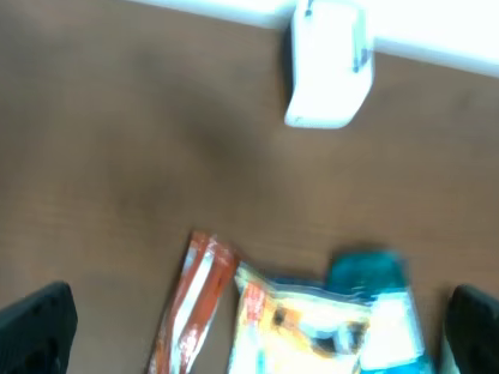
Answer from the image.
Prompt: From the tips of the fingers, how far forward along the approach axis is the teal packet located at (368, 273)? No need to be exact. Write numbers in words.
Response: Twenty-two centimetres.

Prompt: L/R offset to the teal packet located at (368, 273) from the tips? No need to be exact. Write numbers in words.
Response: Right by eleven centimetres.

